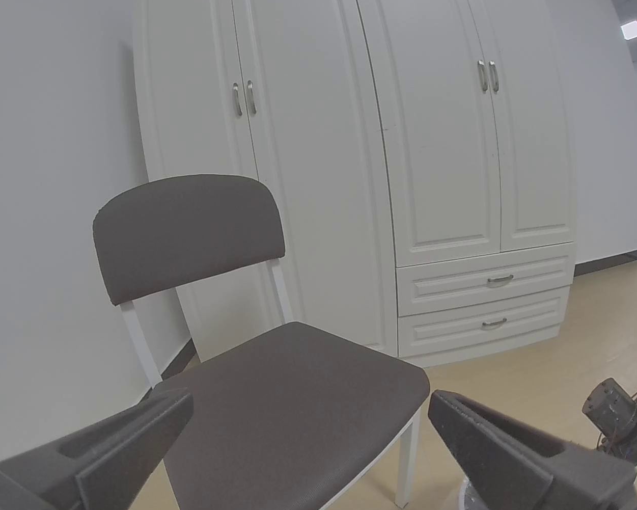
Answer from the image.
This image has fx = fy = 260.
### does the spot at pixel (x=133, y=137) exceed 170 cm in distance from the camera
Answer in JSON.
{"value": false}

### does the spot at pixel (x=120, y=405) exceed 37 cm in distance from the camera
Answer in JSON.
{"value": true}

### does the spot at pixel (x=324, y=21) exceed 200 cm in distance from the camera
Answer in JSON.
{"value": false}

